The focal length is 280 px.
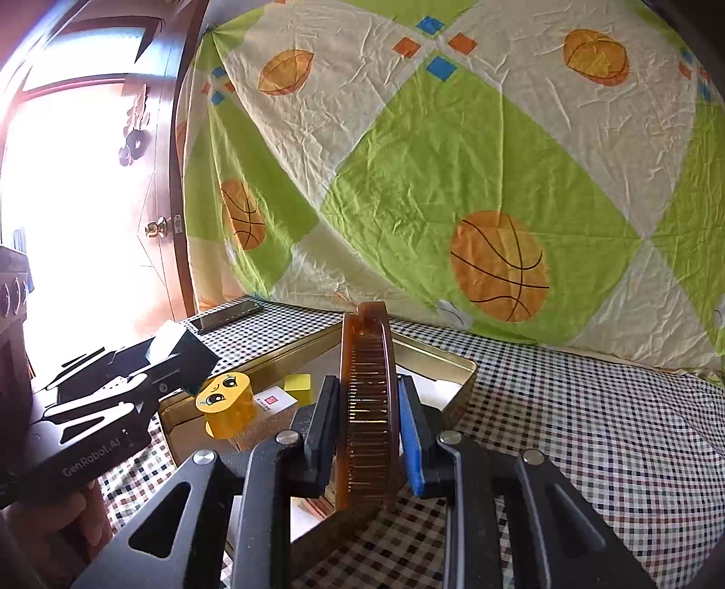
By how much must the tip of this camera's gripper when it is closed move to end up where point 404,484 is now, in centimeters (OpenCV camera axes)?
(3.1, 10.6, 6.9)

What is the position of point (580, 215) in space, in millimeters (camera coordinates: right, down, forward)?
(292, -131, 279)

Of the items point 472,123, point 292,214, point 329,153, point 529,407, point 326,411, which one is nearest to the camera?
point 326,411

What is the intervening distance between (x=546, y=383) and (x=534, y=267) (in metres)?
0.159

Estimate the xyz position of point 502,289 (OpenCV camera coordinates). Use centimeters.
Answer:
(19.6, -3.2, 36.5)

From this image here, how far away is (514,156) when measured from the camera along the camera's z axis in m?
0.295

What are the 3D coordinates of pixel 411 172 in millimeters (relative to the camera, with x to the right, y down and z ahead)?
(67, -202, 366)

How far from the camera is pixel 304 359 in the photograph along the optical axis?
1.125 ft

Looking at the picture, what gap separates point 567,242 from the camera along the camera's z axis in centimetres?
30.0

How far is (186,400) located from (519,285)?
0.439m

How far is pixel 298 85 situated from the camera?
0.377 metres

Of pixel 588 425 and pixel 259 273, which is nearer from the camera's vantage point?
pixel 588 425

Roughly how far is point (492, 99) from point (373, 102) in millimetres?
181

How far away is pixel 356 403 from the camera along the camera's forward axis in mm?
110

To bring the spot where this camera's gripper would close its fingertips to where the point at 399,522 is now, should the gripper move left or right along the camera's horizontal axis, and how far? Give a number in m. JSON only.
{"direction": "right", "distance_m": 0.024}

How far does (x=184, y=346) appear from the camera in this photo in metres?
0.130

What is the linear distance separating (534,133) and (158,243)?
38.76 inches

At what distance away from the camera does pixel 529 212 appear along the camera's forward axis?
313 mm

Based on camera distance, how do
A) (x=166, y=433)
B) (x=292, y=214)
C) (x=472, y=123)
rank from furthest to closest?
(x=292, y=214) > (x=472, y=123) > (x=166, y=433)

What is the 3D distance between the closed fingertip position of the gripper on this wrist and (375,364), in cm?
1.6

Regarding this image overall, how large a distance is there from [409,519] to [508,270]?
13.04 inches

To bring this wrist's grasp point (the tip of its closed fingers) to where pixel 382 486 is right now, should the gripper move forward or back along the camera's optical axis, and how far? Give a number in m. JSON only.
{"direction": "back", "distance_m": 0.034}

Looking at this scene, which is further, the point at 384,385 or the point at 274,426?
the point at 274,426

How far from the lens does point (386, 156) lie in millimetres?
371

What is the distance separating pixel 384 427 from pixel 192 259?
2.373 ft

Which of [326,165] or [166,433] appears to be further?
[326,165]

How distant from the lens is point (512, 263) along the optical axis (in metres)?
0.348
